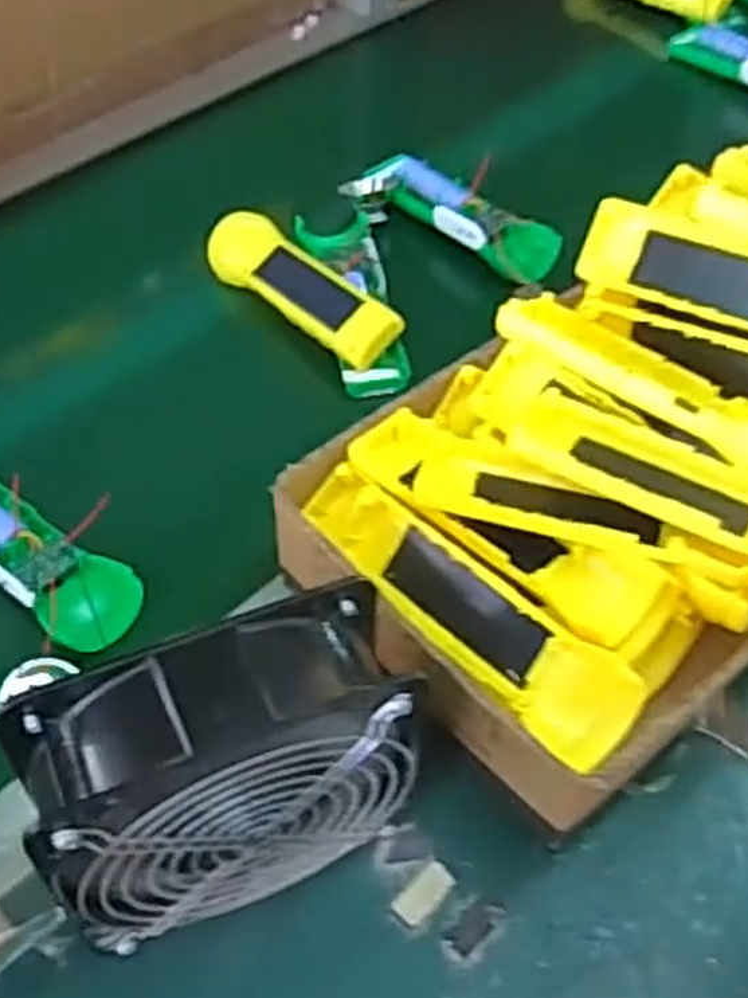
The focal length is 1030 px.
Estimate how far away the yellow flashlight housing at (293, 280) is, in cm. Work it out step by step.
Edge pixels: (213, 226), (385, 353)
True size ≈ 14.2 cm
Apparent size = √((385 - 213)² + (353 - 226)²) = 214 px
Depth = focal length × true size / apparent size = 1030 × 14.2 / 214 = 68.3 cm
